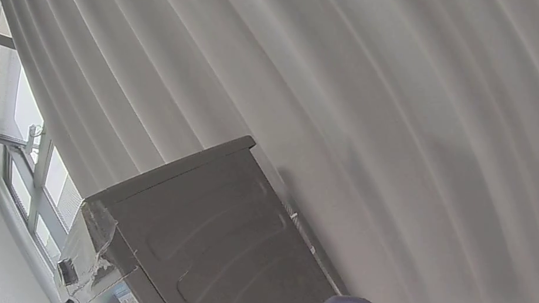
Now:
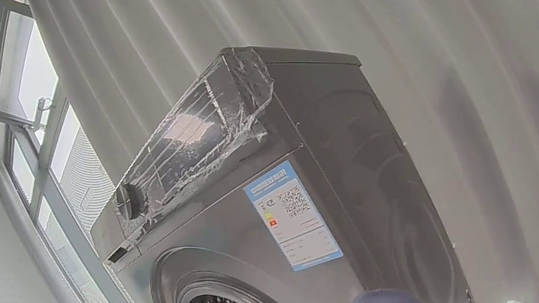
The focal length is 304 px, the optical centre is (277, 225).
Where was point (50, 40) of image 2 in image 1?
[32, 77]
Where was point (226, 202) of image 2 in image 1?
[108, 293]
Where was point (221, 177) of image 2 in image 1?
[102, 278]
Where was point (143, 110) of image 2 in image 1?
[107, 152]
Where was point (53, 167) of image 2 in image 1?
[47, 186]
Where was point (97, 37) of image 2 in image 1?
[68, 85]
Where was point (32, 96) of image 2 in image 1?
[25, 122]
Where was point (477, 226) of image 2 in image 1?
[392, 274]
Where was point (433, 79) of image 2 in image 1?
[339, 142]
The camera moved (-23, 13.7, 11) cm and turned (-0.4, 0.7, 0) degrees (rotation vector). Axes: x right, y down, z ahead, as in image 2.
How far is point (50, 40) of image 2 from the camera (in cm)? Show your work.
In image 1: (32, 77)
Lens distortion: too large to triangulate
Depth by eye ≈ 123.8 cm
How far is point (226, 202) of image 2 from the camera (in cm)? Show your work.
In image 1: (108, 293)
Lens distortion: too large to triangulate
Depth by eye ≈ 35.0 cm
